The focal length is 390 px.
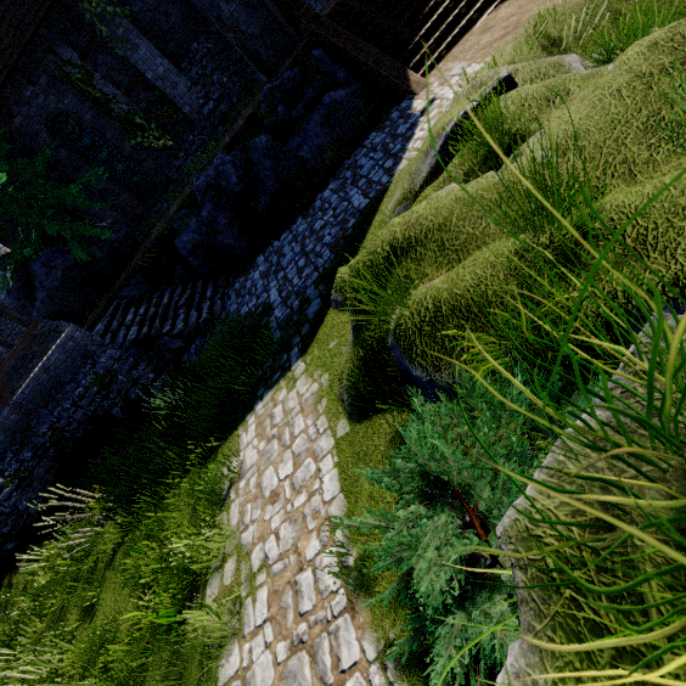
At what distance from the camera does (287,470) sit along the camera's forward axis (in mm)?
4986

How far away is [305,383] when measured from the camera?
5.92 m

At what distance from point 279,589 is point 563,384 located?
11.0 ft

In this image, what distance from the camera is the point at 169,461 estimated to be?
25.0 feet

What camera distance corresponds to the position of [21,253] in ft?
46.2

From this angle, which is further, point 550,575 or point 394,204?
point 394,204

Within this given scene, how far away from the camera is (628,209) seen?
9.32ft

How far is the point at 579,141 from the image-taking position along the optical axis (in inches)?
138

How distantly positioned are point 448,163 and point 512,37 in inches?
164

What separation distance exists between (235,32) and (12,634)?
57.3ft

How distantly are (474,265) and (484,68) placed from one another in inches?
249

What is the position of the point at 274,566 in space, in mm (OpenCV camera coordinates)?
(-735, 2426, 4138)

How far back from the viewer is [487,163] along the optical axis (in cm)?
520

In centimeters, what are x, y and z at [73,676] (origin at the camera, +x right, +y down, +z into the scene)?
(-443, 552, 636)

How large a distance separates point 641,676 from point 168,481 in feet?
25.8

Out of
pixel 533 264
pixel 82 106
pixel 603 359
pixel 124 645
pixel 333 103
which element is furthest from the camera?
pixel 82 106

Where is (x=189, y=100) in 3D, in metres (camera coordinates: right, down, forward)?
(-5.95, -9.40, 15.90)

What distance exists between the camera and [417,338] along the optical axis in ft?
11.7

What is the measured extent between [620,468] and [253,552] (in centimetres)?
450

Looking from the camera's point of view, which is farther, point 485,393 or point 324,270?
point 324,270

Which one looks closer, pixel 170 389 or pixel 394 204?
pixel 394 204

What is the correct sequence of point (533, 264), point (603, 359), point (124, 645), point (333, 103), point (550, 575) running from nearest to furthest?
point (550, 575) < point (603, 359) < point (533, 264) < point (124, 645) < point (333, 103)

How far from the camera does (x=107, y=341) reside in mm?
10690
